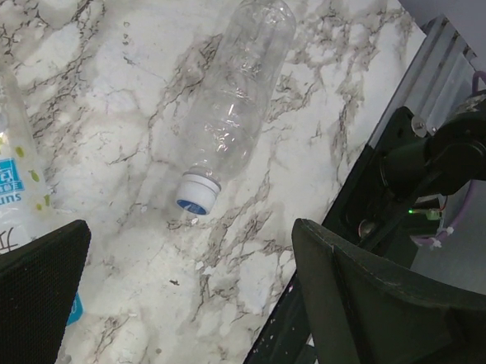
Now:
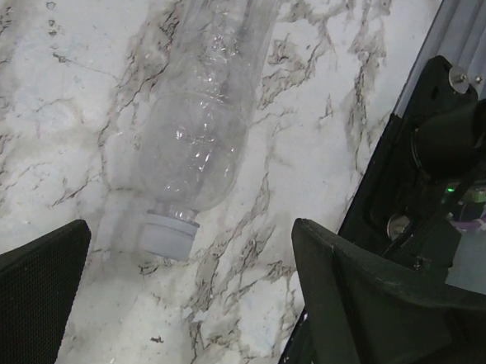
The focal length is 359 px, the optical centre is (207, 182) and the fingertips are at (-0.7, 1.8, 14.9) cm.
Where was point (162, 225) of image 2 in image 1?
[196, 182]
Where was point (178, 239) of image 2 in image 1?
[207, 193]
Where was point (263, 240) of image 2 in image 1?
[262, 221]
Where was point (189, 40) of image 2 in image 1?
[221, 63]
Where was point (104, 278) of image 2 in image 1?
[140, 225]
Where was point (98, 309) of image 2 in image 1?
[133, 248]
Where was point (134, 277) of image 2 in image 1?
[162, 230]
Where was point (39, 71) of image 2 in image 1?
[112, 67]
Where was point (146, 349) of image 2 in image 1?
[165, 288]
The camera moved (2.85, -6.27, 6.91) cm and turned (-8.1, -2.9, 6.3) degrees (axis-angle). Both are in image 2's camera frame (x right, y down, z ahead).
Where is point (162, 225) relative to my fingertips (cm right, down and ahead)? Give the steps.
Same point in image 1: (196, 182)
Lens distortion: small
With the camera's turn undone = (196, 182) rotated by (8.1, 2.9, -6.3) degrees = (211, 131)
Shift in y = 131 - 225 = -94 px
Pixels from centre = 131 - 182 = -51 px
Depth = (focal length × move down - pixels from centre × move ahead) / shift = (359 × (-6.27) - (-51) × 6.91) / (-94) = (-2250.93 - (-352.41)) / (-94) = -1898.52 / (-94) = 20.2 cm
Right of the camera = (x - centre x) × depth / focal length = (162 - 207) × 20.2 / 359 = -2.5 cm
Down from the camera = (y - centre y) × depth / focal length = (225 - 182) × 20.2 / 359 = 2.4 cm
From the fingertips = (right, down, depth) - fingertips = (-2.5, 2.4, 20.2) - (-0.7, 1.8, 14.9) = (-1.8, 0.6, 5.3) cm
Between the fingers? no
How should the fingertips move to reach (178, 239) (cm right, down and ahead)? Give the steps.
Same point in image 1: (207, 193)
Lens distortion: small
With the camera's turn undone = (207, 193) rotated by (8.1, 2.9, -6.3) degrees = (224, 141)
Shift in y = 141 - 239 = -98 px
Pixels from centre = 141 - 182 = -41 px
Depth = (focal length × move down - pixels from centre × move ahead) / shift = (359 × (-6.27) - (-41) × 6.91) / (-98) = (-2250.93 - (-283.31)) / (-98) = -1967.62 / (-98) = 20.1 cm
Right of the camera = (x - centre x) × depth / focal length = (178 - 207) × 20.1 / 359 = -1.6 cm
Down from the camera = (y - centre y) × depth / focal length = (239 - 182) × 20.1 / 359 = 3.2 cm
From the fingertips = (right, down, depth) - fingertips = (-1.6, 3.2, 20.1) - (-0.7, 1.8, 14.9) = (-0.9, 1.4, 5.2) cm
Between the fingers? no
